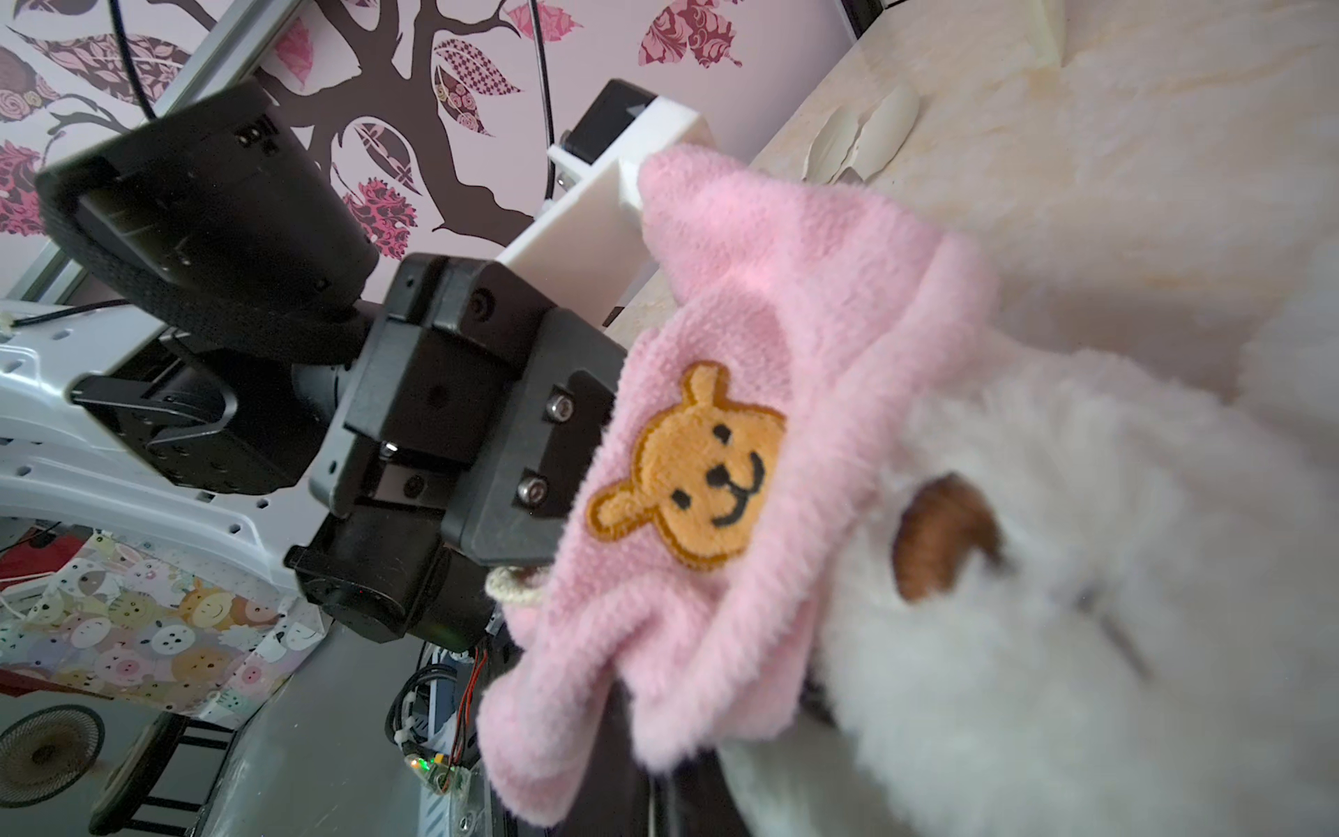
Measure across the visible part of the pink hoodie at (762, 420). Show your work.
True size ≈ 9.2 cm
Edges: (657, 770), (833, 187)
Size in the image = sqrt((833 - 657)^2 + (770 - 187)^2) = 609 px
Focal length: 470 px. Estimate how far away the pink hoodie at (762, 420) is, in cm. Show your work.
Distance from the camera = focal length * true size / size in the image = 470 * 9.2 / 609 = 7.1 cm
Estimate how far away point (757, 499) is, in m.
0.073
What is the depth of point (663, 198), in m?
0.118
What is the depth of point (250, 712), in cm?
65.2
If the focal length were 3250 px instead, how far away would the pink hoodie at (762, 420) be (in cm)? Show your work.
Distance from the camera = focal length * true size / size in the image = 3250 * 9.2 / 609 = 49.1 cm
